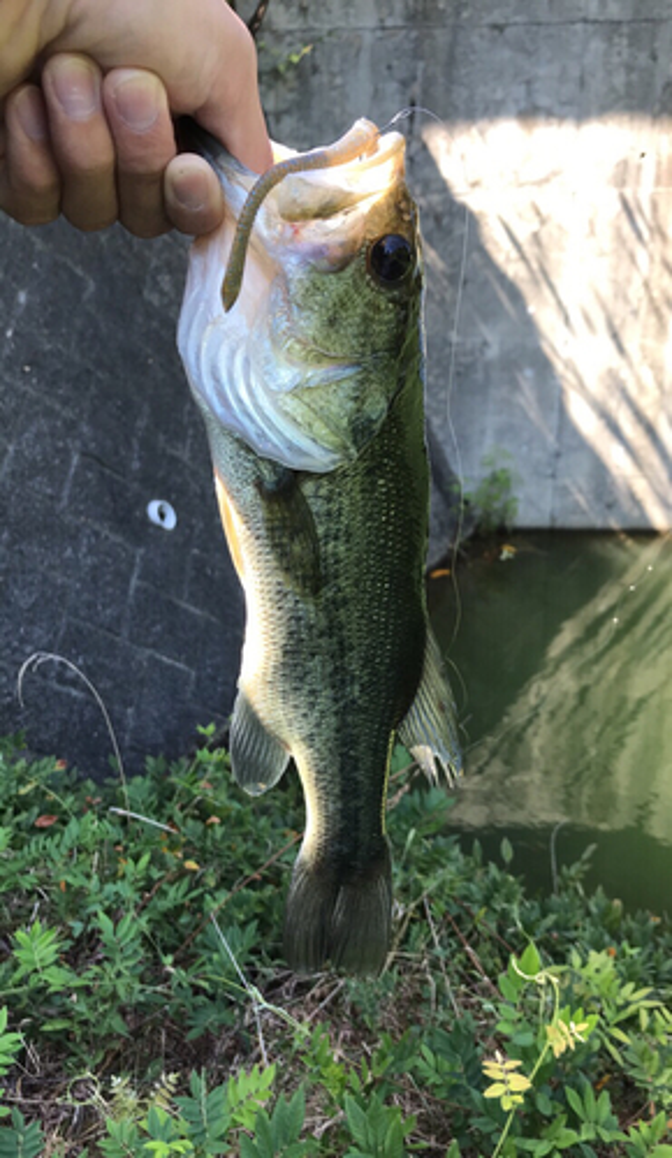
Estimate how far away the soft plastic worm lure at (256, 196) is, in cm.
21.1
